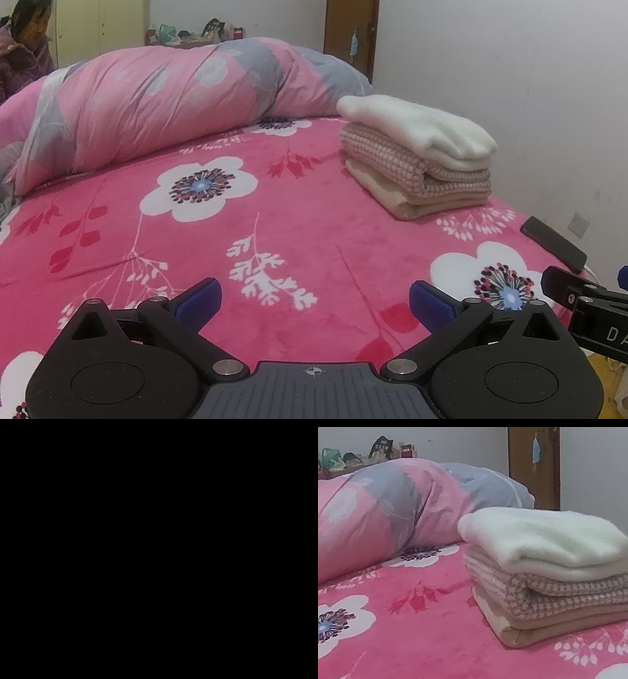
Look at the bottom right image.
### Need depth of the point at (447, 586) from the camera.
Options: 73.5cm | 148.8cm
73.5cm

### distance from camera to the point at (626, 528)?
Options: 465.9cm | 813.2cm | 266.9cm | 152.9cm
152.9cm

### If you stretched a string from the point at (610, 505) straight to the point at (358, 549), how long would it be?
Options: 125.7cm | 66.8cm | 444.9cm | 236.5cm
125.7cm

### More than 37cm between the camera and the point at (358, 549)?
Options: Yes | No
Yes

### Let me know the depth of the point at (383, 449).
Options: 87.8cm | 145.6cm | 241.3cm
241.3cm

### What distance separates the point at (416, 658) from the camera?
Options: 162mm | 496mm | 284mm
496mm

